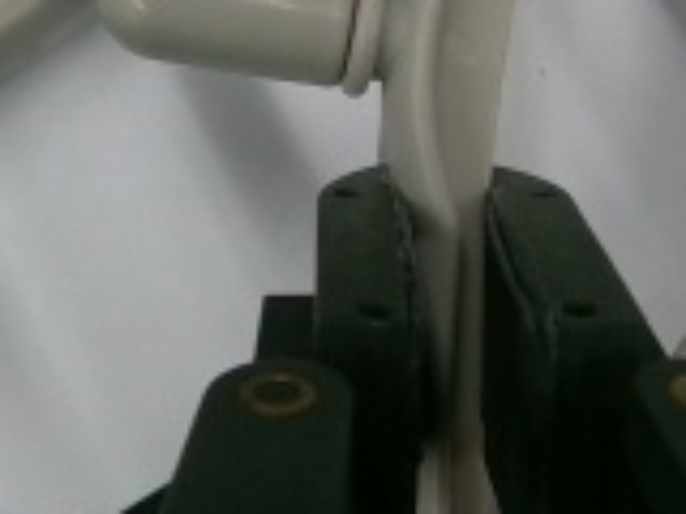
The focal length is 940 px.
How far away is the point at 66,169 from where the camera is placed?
0.146 m

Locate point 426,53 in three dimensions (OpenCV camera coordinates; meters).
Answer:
(0.008, -0.020, 0.090)

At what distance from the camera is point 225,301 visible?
14.2 cm

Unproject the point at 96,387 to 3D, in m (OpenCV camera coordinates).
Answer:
(-0.038, 0.020, 0.145)

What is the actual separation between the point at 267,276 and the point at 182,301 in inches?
0.55

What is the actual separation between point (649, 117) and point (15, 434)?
0.351 ft

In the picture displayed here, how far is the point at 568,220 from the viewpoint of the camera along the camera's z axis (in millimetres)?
92

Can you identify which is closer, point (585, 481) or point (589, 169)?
point (585, 481)

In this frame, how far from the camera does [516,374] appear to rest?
0.083m

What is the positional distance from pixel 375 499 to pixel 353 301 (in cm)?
1.6

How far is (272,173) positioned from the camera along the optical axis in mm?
141

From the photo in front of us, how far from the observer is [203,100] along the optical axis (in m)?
0.142

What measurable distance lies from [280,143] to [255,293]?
2.3 centimetres

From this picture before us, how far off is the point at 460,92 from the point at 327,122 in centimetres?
4.8

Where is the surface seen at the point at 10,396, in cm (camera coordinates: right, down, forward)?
(-5.2, 2.1, 14.8)

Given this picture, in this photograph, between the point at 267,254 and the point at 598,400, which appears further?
the point at 267,254

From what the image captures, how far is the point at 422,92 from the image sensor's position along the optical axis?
9.1 centimetres

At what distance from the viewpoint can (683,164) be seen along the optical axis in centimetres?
13.1

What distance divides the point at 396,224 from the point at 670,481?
3.8 centimetres

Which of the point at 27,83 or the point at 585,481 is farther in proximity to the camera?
the point at 27,83

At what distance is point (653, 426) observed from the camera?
0.067m
